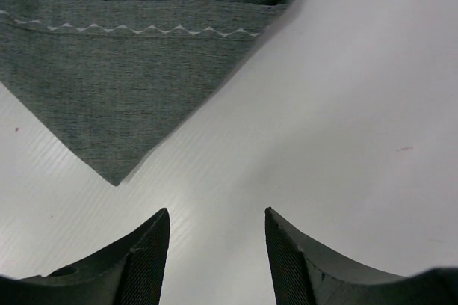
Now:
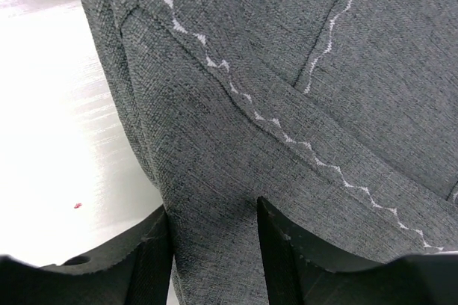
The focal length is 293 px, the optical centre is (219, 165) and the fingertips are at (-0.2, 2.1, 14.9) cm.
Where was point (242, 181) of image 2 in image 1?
[67, 68]
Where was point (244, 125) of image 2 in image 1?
[47, 38]
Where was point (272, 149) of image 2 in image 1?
[76, 41]
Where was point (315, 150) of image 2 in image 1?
[101, 24]
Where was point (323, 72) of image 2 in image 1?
out of view
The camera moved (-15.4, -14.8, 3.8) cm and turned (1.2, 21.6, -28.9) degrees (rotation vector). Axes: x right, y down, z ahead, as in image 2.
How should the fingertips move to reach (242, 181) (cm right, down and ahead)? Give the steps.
In image 1: (67, 68)
Lens distortion: small
Without the rotation = (67, 68) rotated by (-1.2, -21.6, 28.9) degrees = (-12, -62)
Shift in x = -12 - 242 = -254 px
Pixels from centre = -12 - 219 = -231 px
Depth = (focal length * move right - pixels from centre * move ahead) / shift = (293 * (-15.4) - (-231) * 3.8) / (-254) = (-4512.2 - (-877.8)) / (-254) = -3634.4 / (-254) = 14.3 cm
Right of the camera = (x - centre x) * depth / focal length = (242 - 219) * 14.3 / 293 = 1.1 cm
Down from the camera = (y - centre y) * depth / focal length = (181 - 165) * 14.3 / 293 = 0.8 cm
From the fingertips = (right, down, depth) - fingertips = (1.1, 0.8, 14.3) - (-0.2, 2.1, 14.9) = (1.3, -1.3, -0.6) cm
Between the fingers? maybe
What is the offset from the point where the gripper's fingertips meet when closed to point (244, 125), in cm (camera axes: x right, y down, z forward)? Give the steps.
In image 1: (47, 38)
Lens distortion: small
Without the rotation = (47, 38) rotated by (-1.2, -21.6, 28.9) degrees = (-19, -111)
Shift in x = -19 - 244 = -263 px
Pixels from centre = -19 - 219 = -238 px
Depth = (focal length * move right - pixels from centre * move ahead) / shift = (293 * (-15.4) - (-238) * 3.8) / (-263) = (-4512.2 - (-904.4)) / (-263) = -3607.8 / (-263) = 13.7 cm
Right of the camera = (x - centre x) * depth / focal length = (244 - 219) * 13.7 / 293 = 1.2 cm
Down from the camera = (y - centre y) * depth / focal length = (125 - 165) * 13.7 / 293 = -1.9 cm
From the fingertips = (right, down, depth) - fingertips = (1.2, -1.9, 13.7) - (-0.2, 2.1, 14.9) = (1.4, -4.0, -1.2) cm
Between the fingers? no
